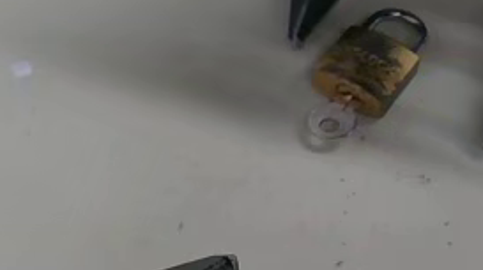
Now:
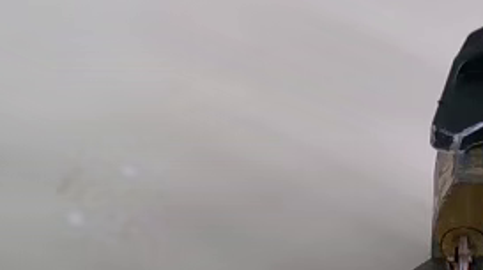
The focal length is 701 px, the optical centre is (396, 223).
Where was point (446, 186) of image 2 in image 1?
moved
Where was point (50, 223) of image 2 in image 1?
out of view
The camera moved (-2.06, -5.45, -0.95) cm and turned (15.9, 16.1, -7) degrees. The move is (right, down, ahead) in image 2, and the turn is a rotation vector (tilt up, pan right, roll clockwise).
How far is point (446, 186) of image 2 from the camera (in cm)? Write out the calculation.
Match in image 1: it moved, so can't triangulate
Depth by eye: about 9.8 cm
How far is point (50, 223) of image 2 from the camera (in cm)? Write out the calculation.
Match in image 1: out of view, so can't triangulate
Depth by eye: about 22.6 cm
